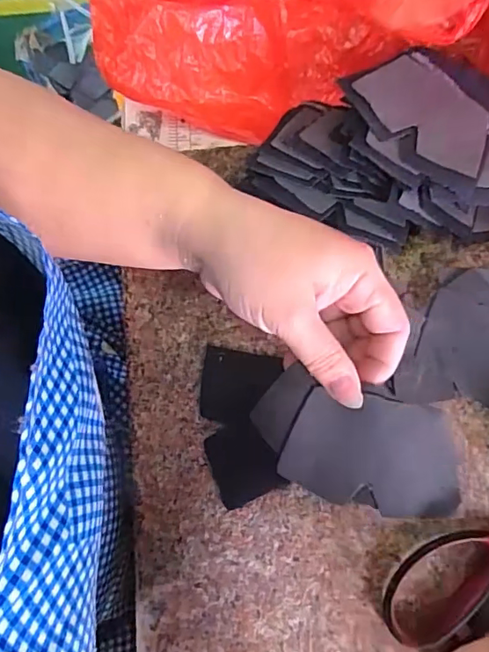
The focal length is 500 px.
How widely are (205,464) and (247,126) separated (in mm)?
253

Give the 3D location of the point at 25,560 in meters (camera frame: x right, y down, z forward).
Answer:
(-0.076, 0.081, 0.173)

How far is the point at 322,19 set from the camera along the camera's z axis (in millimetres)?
363

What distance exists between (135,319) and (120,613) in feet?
0.797

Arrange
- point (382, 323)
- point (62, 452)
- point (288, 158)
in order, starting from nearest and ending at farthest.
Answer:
point (62, 452) < point (382, 323) < point (288, 158)

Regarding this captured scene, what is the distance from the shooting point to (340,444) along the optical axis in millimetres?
252

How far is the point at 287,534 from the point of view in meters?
0.324

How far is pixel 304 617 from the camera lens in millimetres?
314

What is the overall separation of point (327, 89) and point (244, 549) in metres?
0.332

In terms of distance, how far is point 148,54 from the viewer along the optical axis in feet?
1.148

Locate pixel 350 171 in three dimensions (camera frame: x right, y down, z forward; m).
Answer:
(0.070, -0.102, 0.331)

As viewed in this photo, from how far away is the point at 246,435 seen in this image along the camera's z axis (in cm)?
33.3

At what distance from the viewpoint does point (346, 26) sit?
0.355m

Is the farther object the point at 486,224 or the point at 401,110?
the point at 486,224

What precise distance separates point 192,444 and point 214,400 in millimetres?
33

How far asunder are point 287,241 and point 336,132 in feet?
0.507

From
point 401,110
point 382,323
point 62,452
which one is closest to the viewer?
point 62,452

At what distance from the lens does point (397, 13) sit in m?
0.218

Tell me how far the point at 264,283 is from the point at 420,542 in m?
0.210

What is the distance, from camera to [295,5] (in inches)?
14.29

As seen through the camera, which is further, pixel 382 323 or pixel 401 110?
pixel 401 110

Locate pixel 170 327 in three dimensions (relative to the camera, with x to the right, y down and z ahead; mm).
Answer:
(-52, 1, 351)

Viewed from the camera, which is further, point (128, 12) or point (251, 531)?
point (128, 12)
